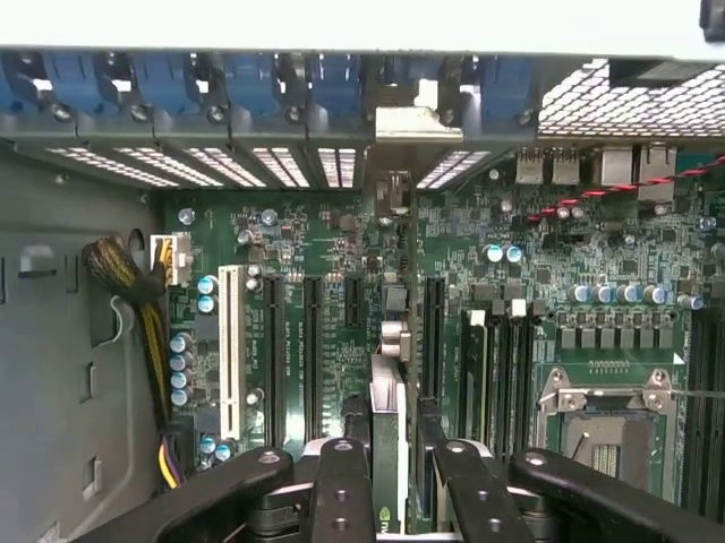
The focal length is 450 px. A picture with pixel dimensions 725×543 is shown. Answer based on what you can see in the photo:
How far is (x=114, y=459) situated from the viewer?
193mm

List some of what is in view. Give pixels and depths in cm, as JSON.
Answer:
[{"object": "motherboard", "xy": [327, 338], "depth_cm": 23.2}, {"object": "gpu", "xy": [387, 436], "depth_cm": 12.9}]

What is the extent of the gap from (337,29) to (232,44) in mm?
18

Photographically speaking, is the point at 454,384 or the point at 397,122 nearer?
the point at 397,122

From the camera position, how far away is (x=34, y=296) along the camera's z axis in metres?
0.143

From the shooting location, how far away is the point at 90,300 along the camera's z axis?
174 mm

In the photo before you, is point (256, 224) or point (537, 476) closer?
point (537, 476)

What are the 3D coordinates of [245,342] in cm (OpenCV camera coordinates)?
(-6.0, 3.4, 22.9)

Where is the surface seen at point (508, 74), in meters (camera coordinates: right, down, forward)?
(0.034, -0.048, 0.104)

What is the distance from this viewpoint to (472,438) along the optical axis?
0.234 m

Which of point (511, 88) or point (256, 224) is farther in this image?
point (256, 224)

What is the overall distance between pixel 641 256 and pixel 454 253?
10.0 centimetres

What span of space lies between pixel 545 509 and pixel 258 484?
0.199 feet

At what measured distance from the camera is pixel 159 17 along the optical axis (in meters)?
0.076

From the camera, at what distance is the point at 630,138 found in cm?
19.2

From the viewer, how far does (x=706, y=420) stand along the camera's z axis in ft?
0.785

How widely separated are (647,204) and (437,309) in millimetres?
121

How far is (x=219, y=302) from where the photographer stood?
21.8 cm
